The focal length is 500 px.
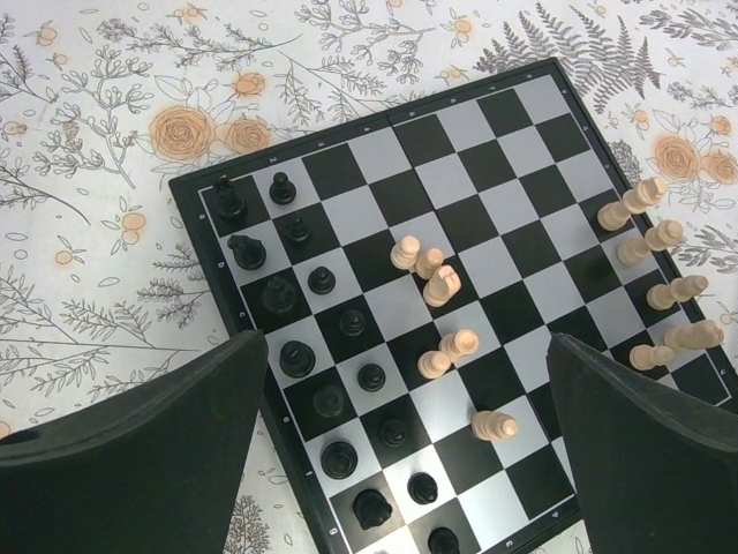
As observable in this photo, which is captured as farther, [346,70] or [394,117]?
[346,70]

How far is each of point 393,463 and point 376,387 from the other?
43mm

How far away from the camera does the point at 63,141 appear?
0.321 m

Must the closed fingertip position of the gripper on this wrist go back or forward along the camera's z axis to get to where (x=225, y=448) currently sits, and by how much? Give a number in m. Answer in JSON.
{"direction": "back", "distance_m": 0.028}

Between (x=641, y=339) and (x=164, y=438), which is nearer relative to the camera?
(x=164, y=438)

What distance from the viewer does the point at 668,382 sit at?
29.8cm

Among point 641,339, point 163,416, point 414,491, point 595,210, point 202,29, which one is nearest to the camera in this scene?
point 163,416

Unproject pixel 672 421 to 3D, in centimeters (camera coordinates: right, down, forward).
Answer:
(5.1, 2.4, 7.8)

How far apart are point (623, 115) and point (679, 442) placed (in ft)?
1.192

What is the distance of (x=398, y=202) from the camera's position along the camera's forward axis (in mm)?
313

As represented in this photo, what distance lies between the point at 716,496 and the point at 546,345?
242 mm

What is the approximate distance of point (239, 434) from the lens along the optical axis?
130 mm

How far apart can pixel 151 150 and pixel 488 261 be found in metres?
0.223

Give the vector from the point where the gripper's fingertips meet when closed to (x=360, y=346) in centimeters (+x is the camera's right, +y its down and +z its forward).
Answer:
(-1.7, 2.0, 13.8)

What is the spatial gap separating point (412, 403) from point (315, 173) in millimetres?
151

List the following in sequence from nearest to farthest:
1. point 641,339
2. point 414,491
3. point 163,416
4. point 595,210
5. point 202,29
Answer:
point 163,416
point 414,491
point 641,339
point 595,210
point 202,29

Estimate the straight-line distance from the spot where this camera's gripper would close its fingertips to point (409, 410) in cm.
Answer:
14.3

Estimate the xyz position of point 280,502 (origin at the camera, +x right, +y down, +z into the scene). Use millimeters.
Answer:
(-48, 125, 277)

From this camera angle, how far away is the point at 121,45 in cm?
34.2

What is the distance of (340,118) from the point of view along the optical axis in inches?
13.52

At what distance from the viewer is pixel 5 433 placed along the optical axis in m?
0.277

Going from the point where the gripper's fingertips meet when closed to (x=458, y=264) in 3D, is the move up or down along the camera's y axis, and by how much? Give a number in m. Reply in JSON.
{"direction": "up", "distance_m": 0.028}

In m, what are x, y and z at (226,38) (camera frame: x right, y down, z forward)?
(-0.097, -0.163, 0.351)

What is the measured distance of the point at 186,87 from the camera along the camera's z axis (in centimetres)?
33.8

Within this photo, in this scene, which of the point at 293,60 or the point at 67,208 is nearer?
the point at 67,208

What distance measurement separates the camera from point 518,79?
13.69 inches

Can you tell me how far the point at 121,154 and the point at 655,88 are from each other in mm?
394
